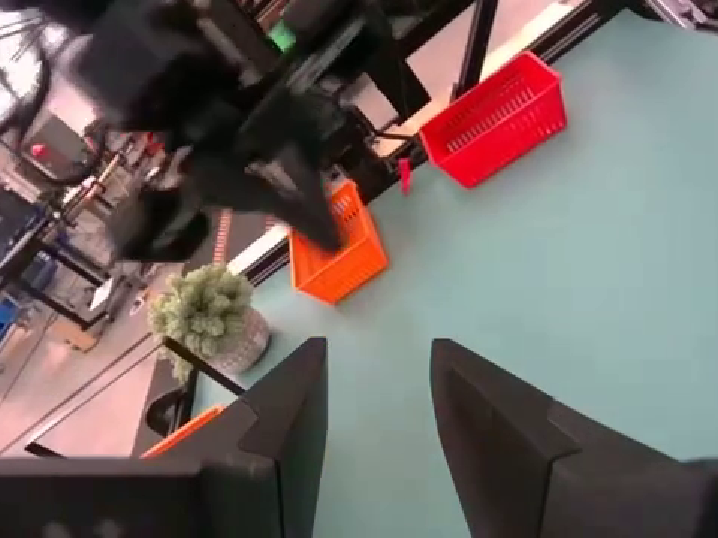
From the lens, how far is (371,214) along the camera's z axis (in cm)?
67.5

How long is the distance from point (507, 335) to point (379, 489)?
0.163 meters

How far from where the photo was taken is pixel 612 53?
55.9 cm

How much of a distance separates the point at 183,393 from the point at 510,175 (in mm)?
510

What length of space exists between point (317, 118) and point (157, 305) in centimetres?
42.5

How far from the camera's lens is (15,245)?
11.191 feet

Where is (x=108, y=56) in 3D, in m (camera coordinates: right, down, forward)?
(-0.108, -0.092, 0.203)

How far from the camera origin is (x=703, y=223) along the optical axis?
1.175 ft

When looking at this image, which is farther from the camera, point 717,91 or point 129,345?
point 129,345

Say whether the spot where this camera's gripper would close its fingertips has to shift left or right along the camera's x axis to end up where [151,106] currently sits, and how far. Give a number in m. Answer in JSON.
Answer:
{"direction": "left", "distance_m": 0.098}

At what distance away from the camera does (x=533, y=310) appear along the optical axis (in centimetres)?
40.5

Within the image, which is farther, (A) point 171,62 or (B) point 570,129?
(B) point 570,129

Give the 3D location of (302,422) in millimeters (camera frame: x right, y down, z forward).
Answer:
(-8, 22, 69)

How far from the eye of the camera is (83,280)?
396.9 cm

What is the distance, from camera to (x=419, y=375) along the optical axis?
0.438 metres

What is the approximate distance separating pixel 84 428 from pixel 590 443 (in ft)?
11.288

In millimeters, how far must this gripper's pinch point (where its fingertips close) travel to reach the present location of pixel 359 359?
398

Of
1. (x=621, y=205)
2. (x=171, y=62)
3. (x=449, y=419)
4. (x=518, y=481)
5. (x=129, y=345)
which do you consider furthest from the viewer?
(x=129, y=345)

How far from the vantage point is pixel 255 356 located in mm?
614

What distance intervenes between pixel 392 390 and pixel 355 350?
82 mm

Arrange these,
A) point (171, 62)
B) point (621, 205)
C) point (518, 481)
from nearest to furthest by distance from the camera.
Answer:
point (518, 481), point (171, 62), point (621, 205)

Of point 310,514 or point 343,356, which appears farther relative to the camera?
point 343,356

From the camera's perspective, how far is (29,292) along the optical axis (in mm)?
3609

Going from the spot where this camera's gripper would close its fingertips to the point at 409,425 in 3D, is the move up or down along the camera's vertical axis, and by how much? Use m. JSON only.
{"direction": "down", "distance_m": 0.112}

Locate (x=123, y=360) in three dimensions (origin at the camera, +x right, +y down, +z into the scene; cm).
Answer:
(-157.5, 61.5, 314.3)

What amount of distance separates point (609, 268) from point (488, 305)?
0.334 feet

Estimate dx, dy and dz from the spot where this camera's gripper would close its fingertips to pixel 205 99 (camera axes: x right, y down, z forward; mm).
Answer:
(-79, -102, 122)
